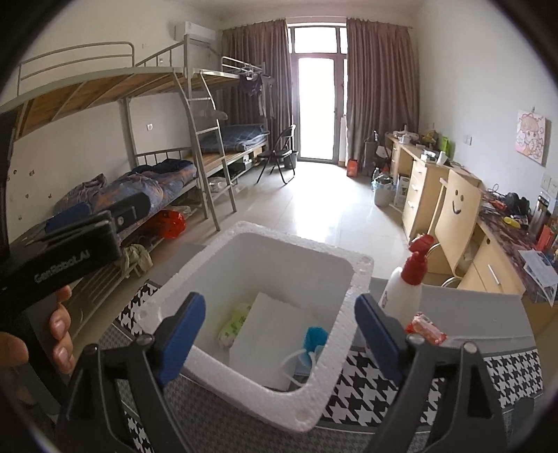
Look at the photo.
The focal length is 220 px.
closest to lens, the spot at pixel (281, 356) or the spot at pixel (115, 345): The spot at pixel (281, 356)
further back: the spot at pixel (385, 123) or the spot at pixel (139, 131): The spot at pixel (385, 123)
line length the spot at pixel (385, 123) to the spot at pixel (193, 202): 3.0 m
